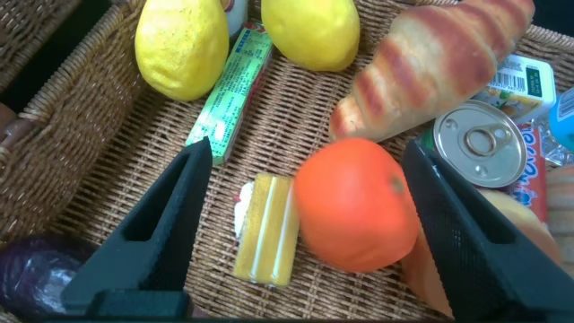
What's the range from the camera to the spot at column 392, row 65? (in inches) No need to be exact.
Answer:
7 inches, roughly.
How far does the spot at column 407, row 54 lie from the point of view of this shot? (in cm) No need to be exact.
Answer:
The spot at column 407, row 54 sits about 18 centimeters away.
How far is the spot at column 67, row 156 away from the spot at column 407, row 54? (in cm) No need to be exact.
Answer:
Close to 22 centimeters.
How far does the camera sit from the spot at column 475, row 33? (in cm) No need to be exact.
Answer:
The camera is 17 centimeters from the spot at column 475, row 33.
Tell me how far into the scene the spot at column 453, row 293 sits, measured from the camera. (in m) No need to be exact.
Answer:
Close to 0.09 meters.
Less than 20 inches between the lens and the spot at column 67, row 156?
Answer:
yes
